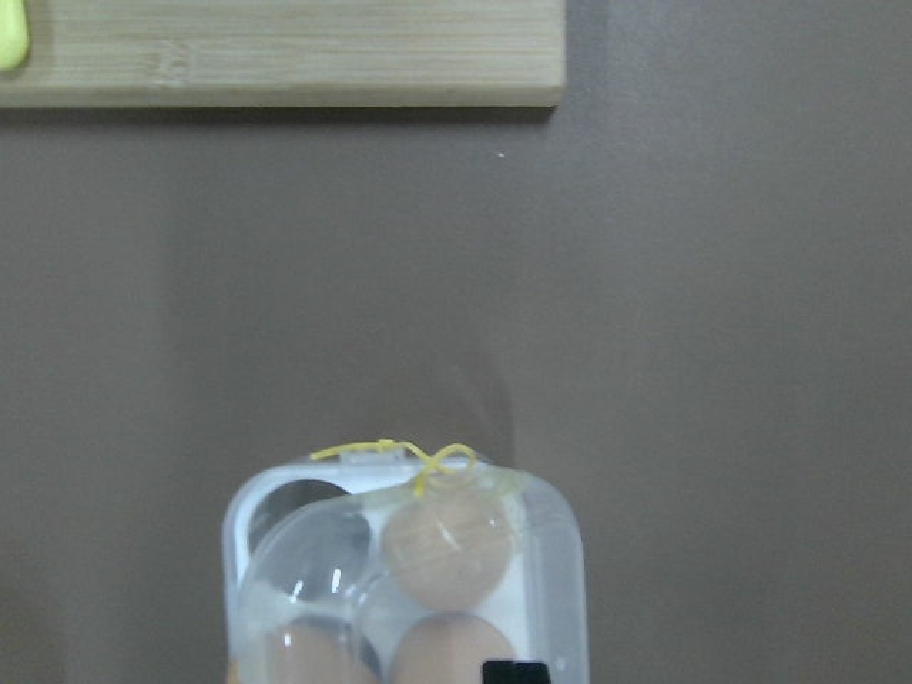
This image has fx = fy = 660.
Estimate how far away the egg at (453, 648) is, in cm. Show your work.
Physical size ≈ 3.7 cm
Opposite edges: (399, 648), (512, 648)
Size in the image = 512 - 399 = 113 px
Depth = focal length * physical size / size in the image = 660 * 3.7 / 113 = 21.6 cm
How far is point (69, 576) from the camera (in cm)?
25.8
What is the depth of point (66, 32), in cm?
24.1
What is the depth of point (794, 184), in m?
0.26
